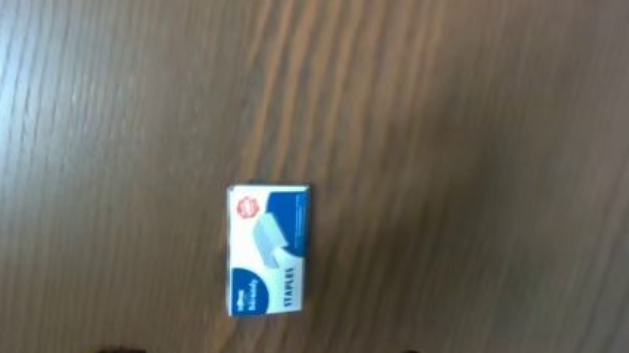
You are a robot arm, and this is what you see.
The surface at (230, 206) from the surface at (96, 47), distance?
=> 7.8 centimeters.
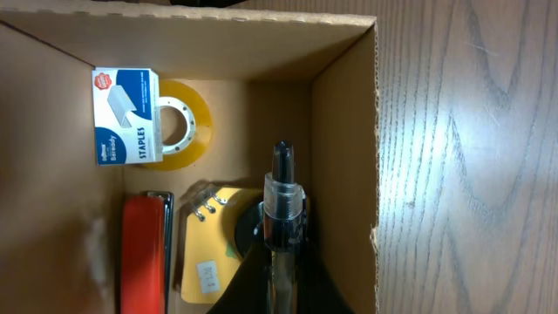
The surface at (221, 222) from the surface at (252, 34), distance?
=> 12.2 centimeters.
